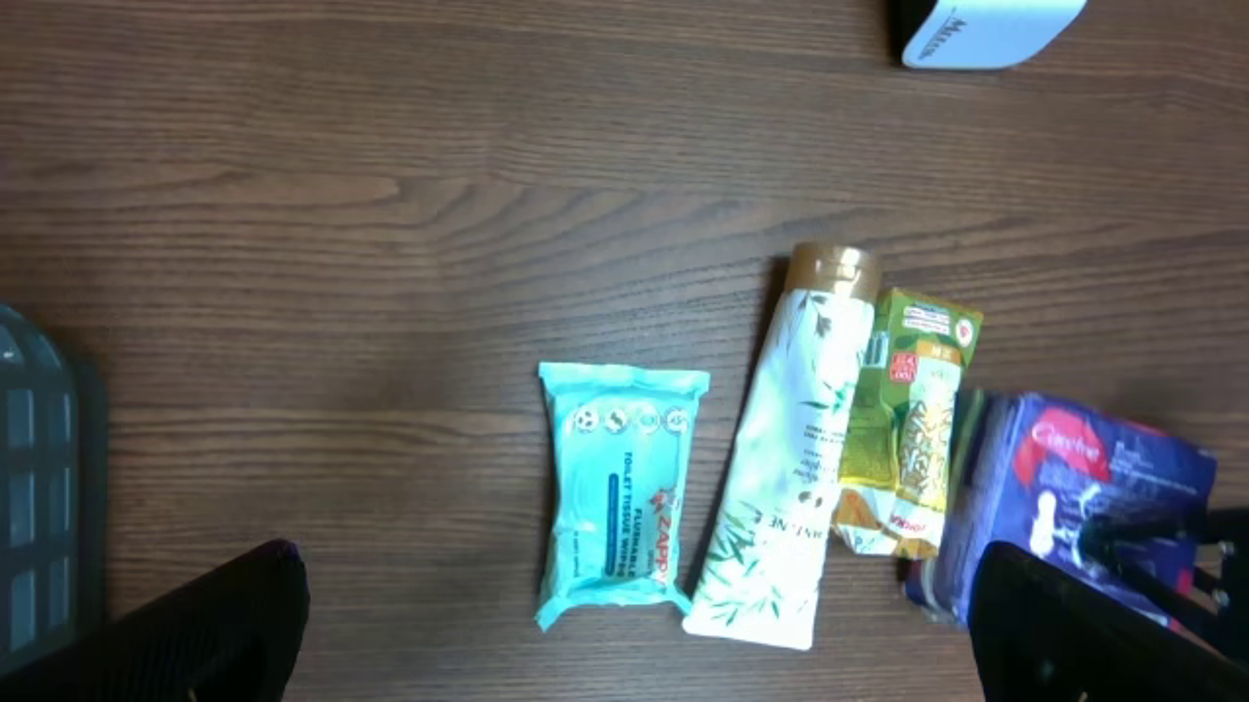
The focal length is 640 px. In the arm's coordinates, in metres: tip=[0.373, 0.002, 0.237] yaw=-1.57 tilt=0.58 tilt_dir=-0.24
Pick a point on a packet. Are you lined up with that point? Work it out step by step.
Packet: at (621, 410)
Where the gripper would land: (556, 466)
Offset right in the picture ≈ 0.032 m
Offset up in the picture ≈ 0.027 m
Picture right, in the arm's axes = (cos(yaw), sin(yaw)) = (cos(-1.57), sin(-1.57)) = (0.001, -1.000)
Picture up, in the arm's axes = (-sin(yaw), cos(yaw)) = (1.000, 0.001)
Move = offset right × picture right + offset up × picture up = 0.032 × (0.001, -1.000) + 0.027 × (1.000, 0.001) = (0.027, -0.032) m
Goal = tip + move = (0.373, 0.002) + (0.027, -0.032) = (0.400, -0.030) m
Length of the move = √(0.027² + (-0.032)²) = 0.042 m
Lined up (within 0.02 m)? 0.042 ≥ 0.02, so no
